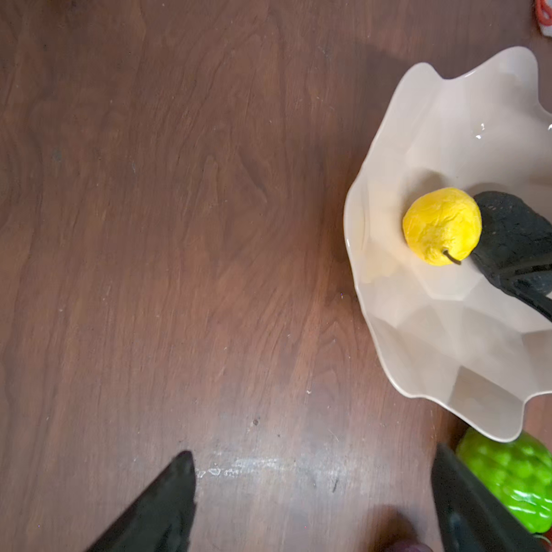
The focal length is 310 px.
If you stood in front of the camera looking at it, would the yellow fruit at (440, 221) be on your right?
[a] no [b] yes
a
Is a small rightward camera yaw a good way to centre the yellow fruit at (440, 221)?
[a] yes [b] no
a
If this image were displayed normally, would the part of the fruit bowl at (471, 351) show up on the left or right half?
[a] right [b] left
a
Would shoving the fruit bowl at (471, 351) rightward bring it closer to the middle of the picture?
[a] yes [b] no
b
